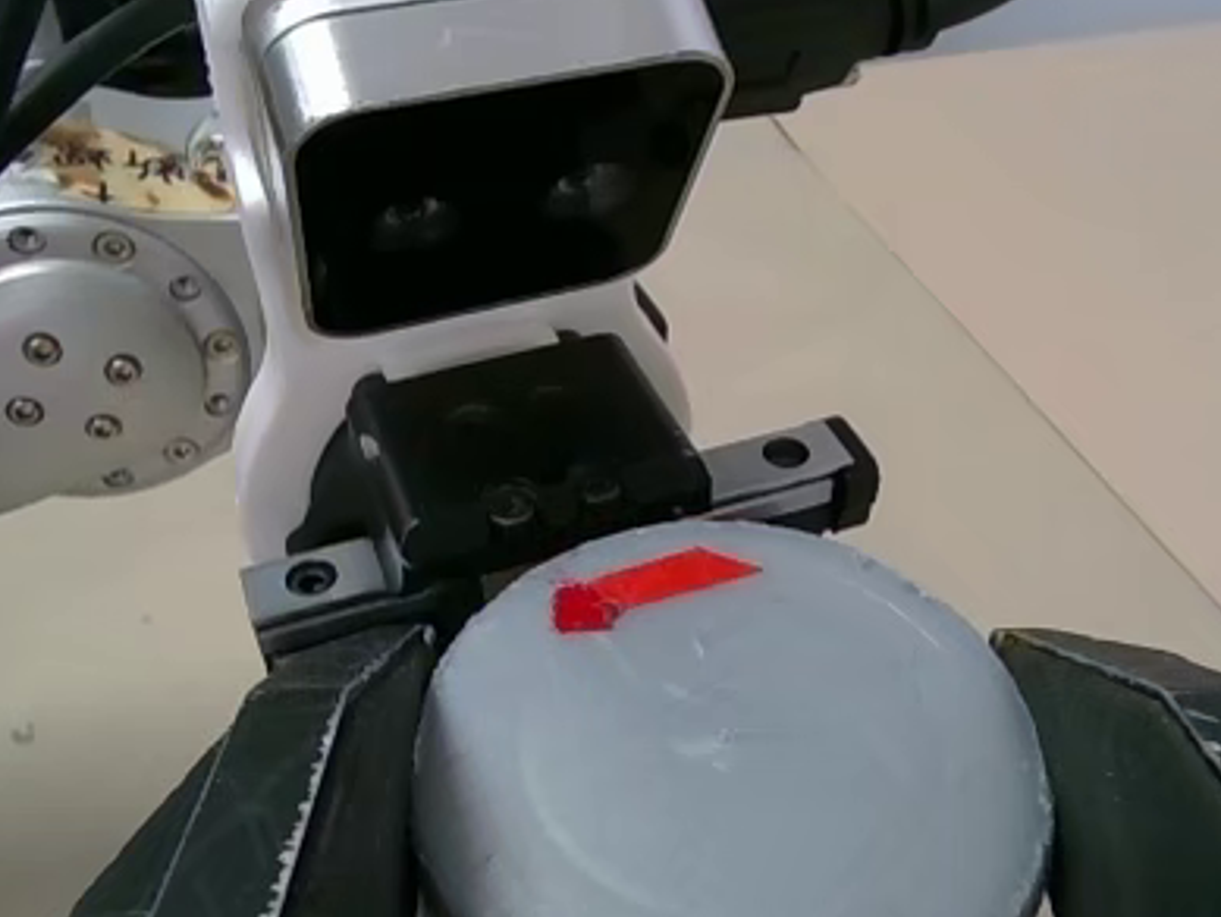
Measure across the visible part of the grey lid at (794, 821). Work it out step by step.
True size ≈ 4.5 cm
Endpoints: (415, 821), (1049, 821)
Size in pixels = 1049 − 415 = 634 px
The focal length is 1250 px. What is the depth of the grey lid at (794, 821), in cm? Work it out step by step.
Depth = focal length × true size ÷ size in pixels = 1250 × 4.5 ÷ 634 = 8.9 cm
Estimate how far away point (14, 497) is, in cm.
21.4
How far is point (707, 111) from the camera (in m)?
0.119
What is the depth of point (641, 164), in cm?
12.4
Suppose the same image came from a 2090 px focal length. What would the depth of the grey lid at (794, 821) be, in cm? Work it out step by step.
Depth = focal length × true size ÷ size in pixels = 2090 × 4.5 ÷ 634 = 14.8 cm
